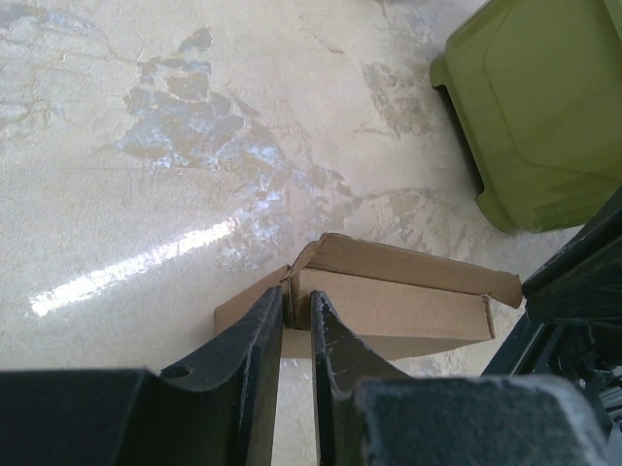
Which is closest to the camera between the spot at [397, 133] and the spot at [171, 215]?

spot at [171, 215]

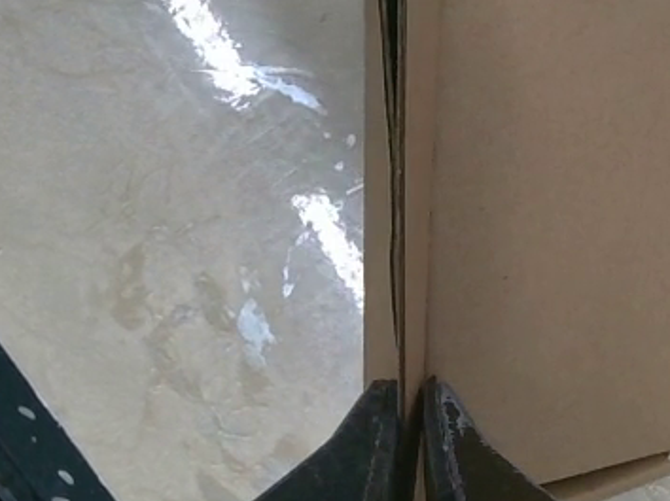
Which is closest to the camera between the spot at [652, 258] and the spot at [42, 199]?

spot at [652, 258]

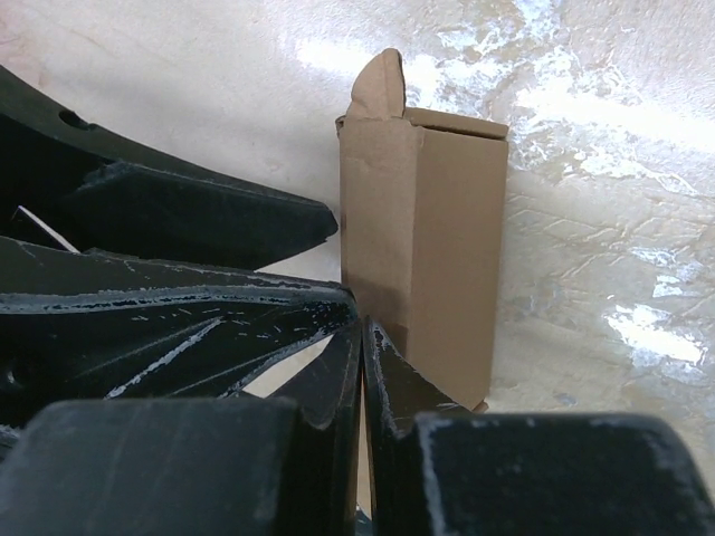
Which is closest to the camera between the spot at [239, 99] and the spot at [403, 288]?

spot at [403, 288]

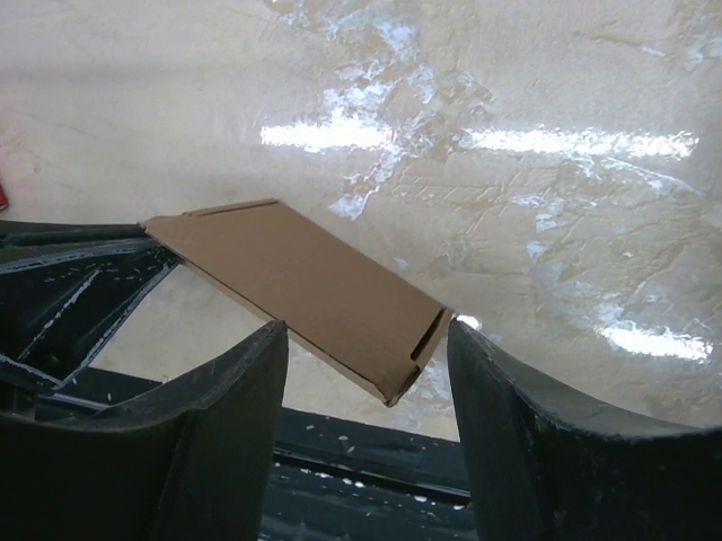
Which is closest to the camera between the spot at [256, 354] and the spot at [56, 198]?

spot at [256, 354]

